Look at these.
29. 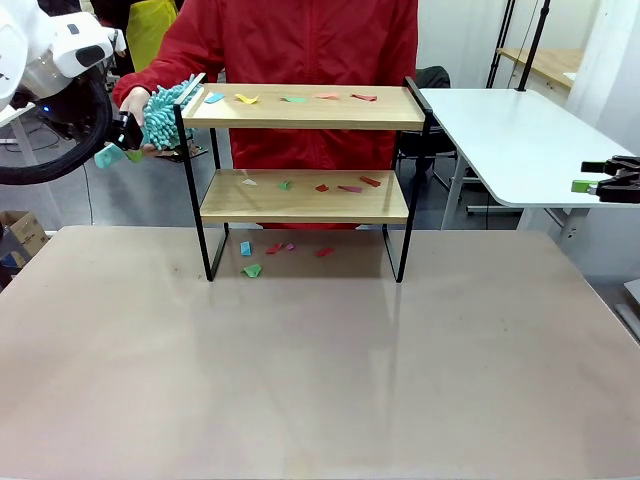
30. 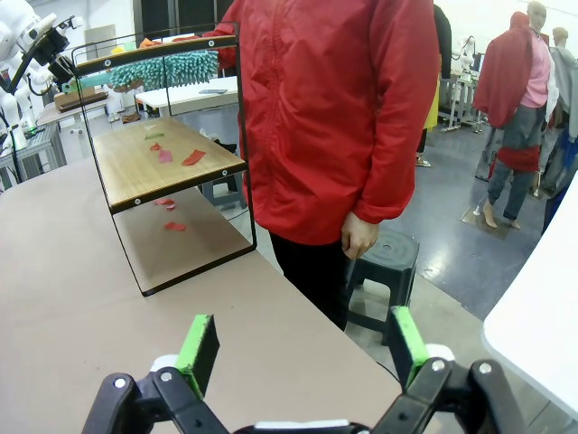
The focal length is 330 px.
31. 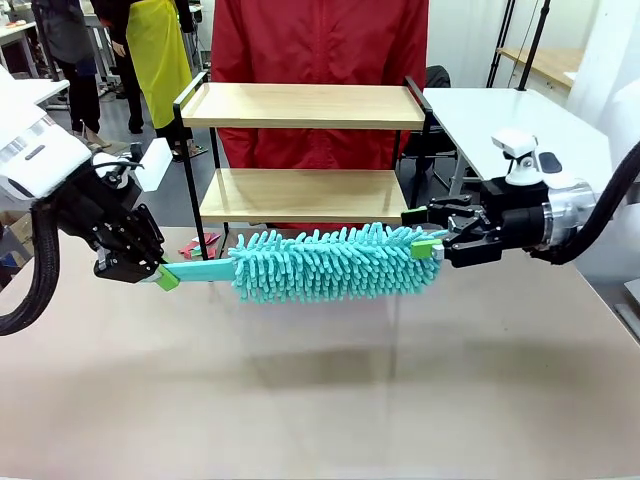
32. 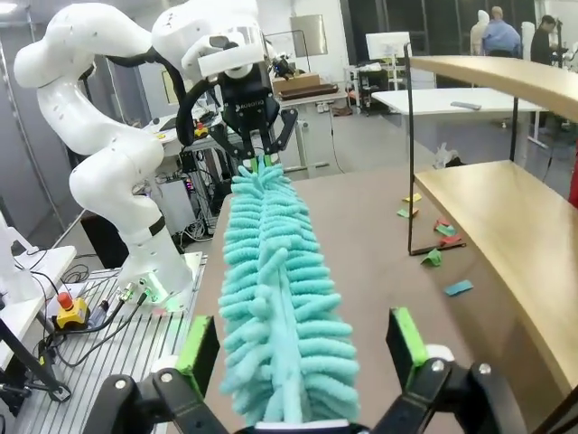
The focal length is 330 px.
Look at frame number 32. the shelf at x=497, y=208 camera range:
36 centimeters
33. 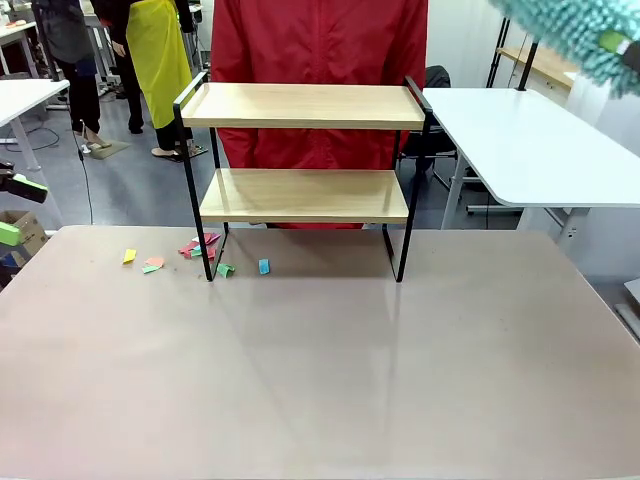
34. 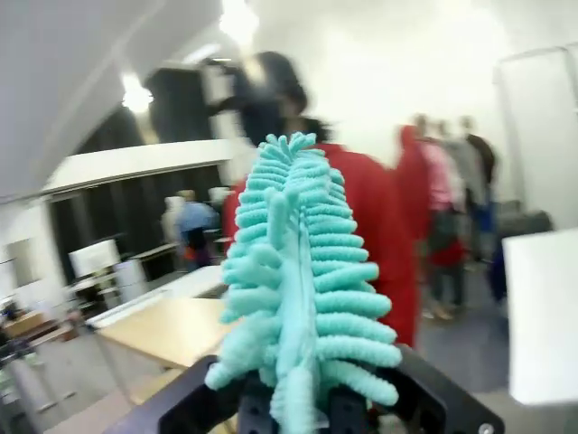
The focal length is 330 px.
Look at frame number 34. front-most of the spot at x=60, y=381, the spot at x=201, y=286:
the spot at x=201, y=286
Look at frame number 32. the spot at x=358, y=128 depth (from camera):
433 centimeters
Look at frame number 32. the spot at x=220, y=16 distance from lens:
40 centimeters
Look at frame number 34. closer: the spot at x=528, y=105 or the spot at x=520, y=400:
the spot at x=520, y=400
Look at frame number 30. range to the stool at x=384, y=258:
124 centimeters
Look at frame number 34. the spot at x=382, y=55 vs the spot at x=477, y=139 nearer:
the spot at x=477, y=139
